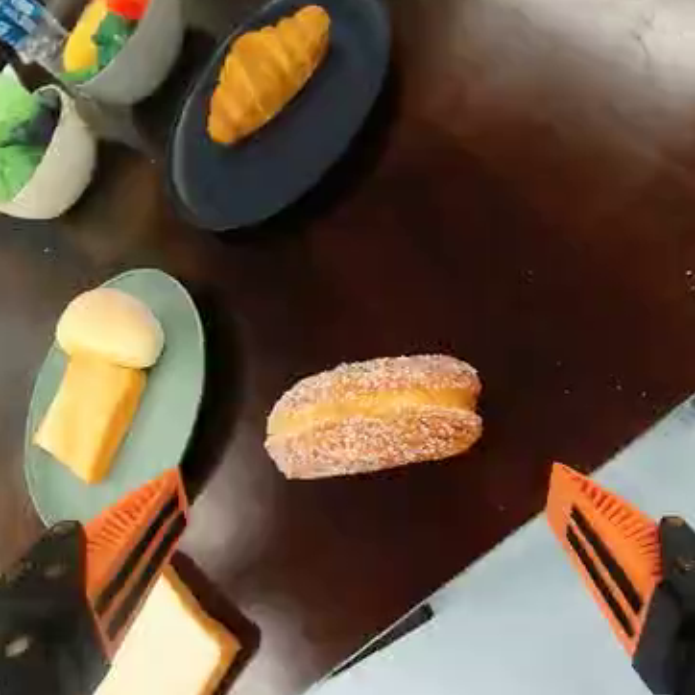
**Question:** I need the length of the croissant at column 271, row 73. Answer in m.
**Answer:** 0.136 metres

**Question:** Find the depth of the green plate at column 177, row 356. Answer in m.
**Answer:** 0.393 metres

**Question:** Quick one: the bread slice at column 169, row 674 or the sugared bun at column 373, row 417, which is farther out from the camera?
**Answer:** the bread slice

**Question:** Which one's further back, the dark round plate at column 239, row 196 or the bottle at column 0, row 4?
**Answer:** the bottle

